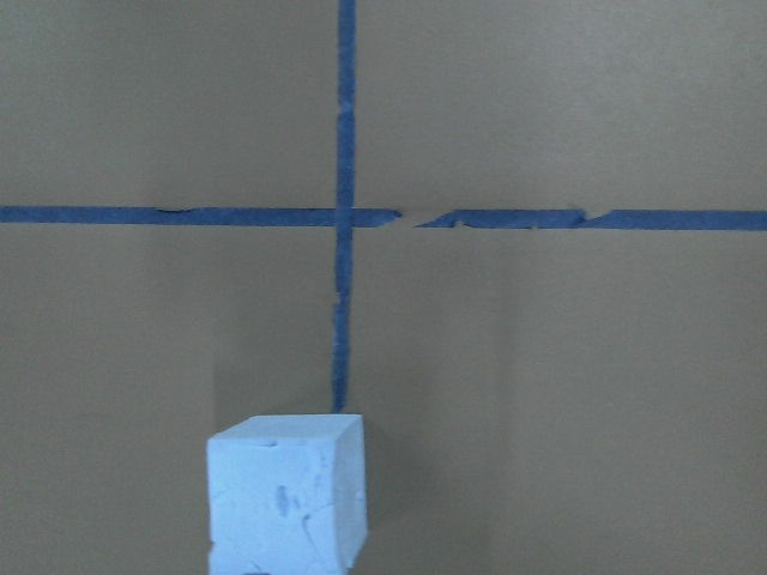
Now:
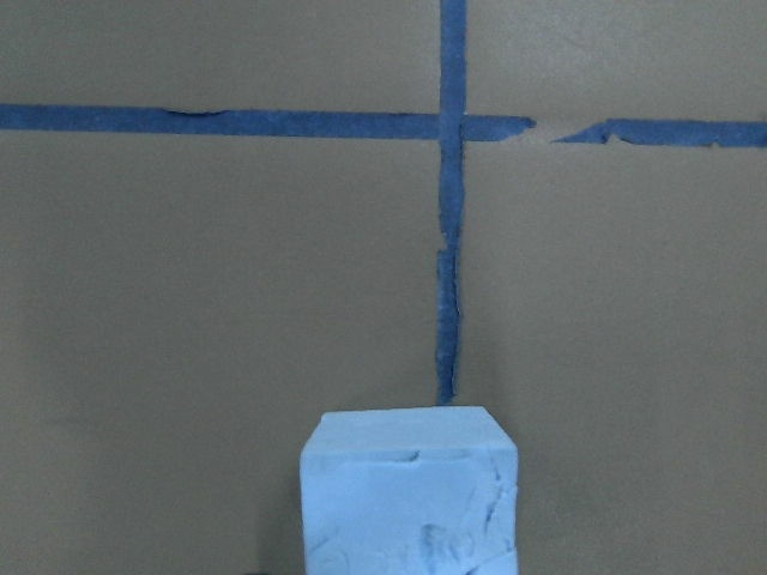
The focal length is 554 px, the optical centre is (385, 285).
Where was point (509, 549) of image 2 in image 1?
[329, 504]
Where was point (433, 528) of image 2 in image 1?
[285, 488]
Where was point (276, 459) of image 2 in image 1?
hidden
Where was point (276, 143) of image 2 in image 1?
[226, 230]
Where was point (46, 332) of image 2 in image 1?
[81, 355]
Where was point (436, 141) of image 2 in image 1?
[333, 228]
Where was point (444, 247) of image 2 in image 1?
[337, 302]
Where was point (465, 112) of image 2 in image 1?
[353, 206]
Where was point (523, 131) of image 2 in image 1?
[394, 219]
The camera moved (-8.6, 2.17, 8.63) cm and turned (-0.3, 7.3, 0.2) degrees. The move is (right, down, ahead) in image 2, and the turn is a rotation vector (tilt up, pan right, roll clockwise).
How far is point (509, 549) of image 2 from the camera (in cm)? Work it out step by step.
In image 1: (329, 504)
Lens distortion: small
Without the rotation = (329, 504) rotated by (0.3, -7.3, -0.2) degrees = (257, 506)
Parallax in x = 257 − 509 = -252 px
Pixels from centre = 257 − 385 = -128 px
Depth = (focal length × move right − pixels from centre × move ahead) ÷ parallax = (554 × (-8.6) − (-128) × 8.63) ÷ (-252) = (-4764.4 − (-1104.64)) ÷ (-252) = -3659.76 ÷ (-252) = 14.5 cm
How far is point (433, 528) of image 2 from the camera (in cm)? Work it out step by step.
In image 1: (285, 488)
Lens distortion: small
Without the rotation = (285, 488) rotated by (0.3, -7.3, -0.2) degrees = (211, 492)
Parallax in x = 211 − 433 = -222 px
Pixels from centre = 211 − 385 = -174 px
Depth = (focal length × move right − pixels from centre × move ahead) ÷ parallax = (554 × (-8.6) − (-174) × 8.63) ÷ (-222) = (-4764.4 − (-1501.62)) ÷ (-222) = -3262.78 ÷ (-222) = 14.7 cm
